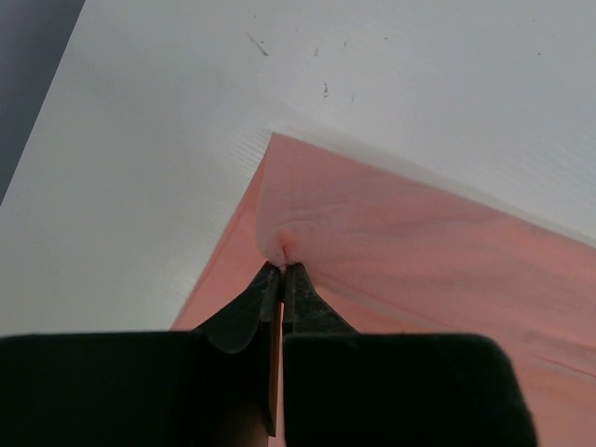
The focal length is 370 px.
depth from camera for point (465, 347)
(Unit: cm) about 3cm
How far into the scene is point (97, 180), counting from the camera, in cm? about 27cm
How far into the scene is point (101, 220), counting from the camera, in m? about 0.27m
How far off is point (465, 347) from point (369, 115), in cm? about 24cm
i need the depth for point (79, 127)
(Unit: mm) about 266mm
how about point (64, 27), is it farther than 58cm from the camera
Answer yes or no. no
